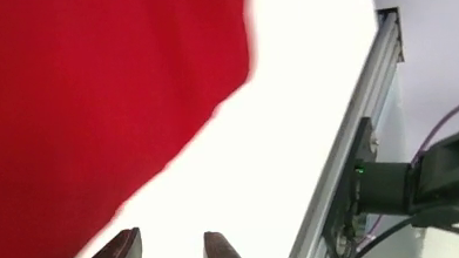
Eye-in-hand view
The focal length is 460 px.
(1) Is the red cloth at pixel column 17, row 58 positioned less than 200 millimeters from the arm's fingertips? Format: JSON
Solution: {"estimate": true}
